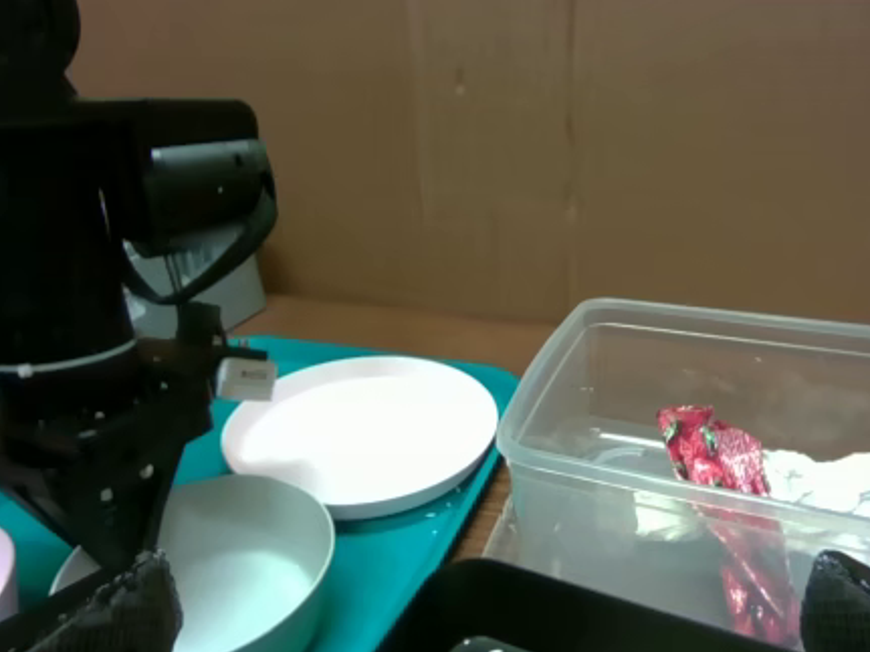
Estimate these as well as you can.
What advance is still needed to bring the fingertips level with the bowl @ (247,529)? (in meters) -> ~0.199 m
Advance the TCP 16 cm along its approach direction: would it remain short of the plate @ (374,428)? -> yes
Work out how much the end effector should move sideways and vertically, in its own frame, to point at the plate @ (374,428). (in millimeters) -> left 83 mm, down 179 mm
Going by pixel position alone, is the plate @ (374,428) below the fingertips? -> no
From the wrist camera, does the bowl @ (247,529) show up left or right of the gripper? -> left
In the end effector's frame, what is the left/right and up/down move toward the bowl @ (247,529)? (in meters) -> left 0.128 m, down 0.160 m
